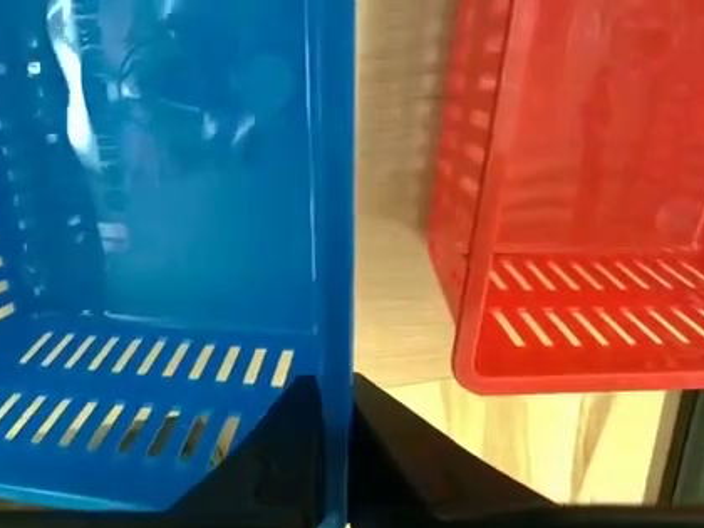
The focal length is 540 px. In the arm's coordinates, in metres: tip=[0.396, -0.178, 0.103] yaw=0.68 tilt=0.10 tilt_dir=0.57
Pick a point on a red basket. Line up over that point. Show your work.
Red basket: pixel (616, 242)
Going straight down, the gripper lands at: (283, 281)
Gap right in the image ≈ 0.121 m
Gap up in the image ≈ 0.009 m
Image right, in the arm's axes = (cos(yaw), sin(yaw)) = (cos(0.68), sin(0.68)) = (0.778, 0.629)
Image up, in the arm's axes = (-sin(yaw), cos(yaw)) = (-0.629, 0.778)
Move = gap right × image right + gap up × image up = 0.121 × (0.778, 0.629) + 0.009 × (-0.629, 0.778) = (0.088, 0.083) m
Goal = tip + move = (0.396, -0.178) + (0.088, 0.083) = (0.484, -0.095) m
Distance to move = √(0.088² + 0.083²) = 0.121 m
Lined up to begin with (within 0.02 m)? 0.121 ≥ 0.02, so no
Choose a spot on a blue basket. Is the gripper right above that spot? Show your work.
Blue basket: pixel (42, 175)
Going straight down, the gripper lands at: (283, 281)
Gap right in the image ≈ -0.075 m
Gap up in the image ≈ 0.033 m
Image right, in the arm's axes = (cos(yaw), sin(yaw)) = (cos(0.68), sin(0.68)) = (0.778, 0.629)
Image up, in the arm's axes = (-sin(yaw), cos(yaw)) = (-0.629, 0.778)
Move = gap right × image right + gap up × image up = -0.075 × (0.778, 0.629) + 0.033 × (-0.629, 0.778) = (-0.079, -0.022) m
Goal = tip + move = (0.396, -0.178) + (-0.079, -0.022) = (0.317, -0.200) m
Distance to move = √((-0.079)² + (-0.022)²) = 0.082 m
Lined up (within 0.02 m)? 0.082 ≥ 0.02, so no
